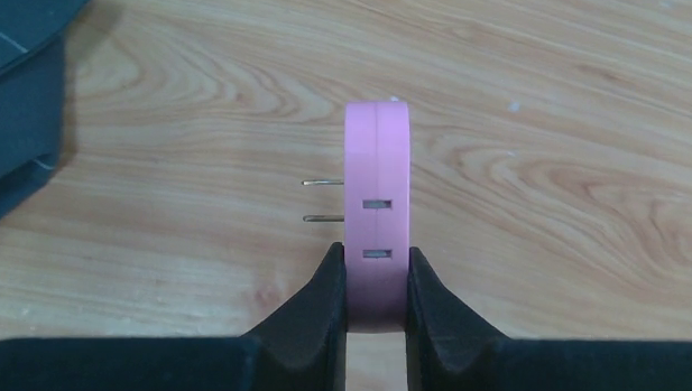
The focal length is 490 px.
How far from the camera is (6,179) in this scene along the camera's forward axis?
0.668ft

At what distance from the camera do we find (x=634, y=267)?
0.24m

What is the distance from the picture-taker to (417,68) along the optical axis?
0.25 metres

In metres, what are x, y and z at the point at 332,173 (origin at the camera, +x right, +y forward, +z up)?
(-0.006, 0.230, 0.011)

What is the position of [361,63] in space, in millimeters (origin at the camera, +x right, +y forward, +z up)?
(8, 243, 66)

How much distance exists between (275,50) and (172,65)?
0.05 meters

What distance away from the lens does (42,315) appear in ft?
0.67

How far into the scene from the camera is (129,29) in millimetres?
232

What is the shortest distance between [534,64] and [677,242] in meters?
0.12

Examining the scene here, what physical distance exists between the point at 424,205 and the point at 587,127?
103 mm

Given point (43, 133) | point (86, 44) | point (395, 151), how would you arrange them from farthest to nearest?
point (86, 44), point (43, 133), point (395, 151)

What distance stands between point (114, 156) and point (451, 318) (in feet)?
0.60

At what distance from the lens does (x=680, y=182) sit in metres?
0.25

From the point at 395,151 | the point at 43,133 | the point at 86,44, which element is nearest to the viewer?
the point at 395,151

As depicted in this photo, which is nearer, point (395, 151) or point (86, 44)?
point (395, 151)

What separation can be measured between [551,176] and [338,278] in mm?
170

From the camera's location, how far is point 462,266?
22.8 cm

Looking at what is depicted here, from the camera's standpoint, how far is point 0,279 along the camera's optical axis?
204 mm

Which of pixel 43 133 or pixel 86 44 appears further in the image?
pixel 86 44

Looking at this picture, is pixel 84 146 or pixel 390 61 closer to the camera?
pixel 84 146

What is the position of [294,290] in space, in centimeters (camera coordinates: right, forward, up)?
(-2.2, 21.7, -4.2)

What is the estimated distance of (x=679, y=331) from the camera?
235mm

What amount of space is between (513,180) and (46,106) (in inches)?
8.32
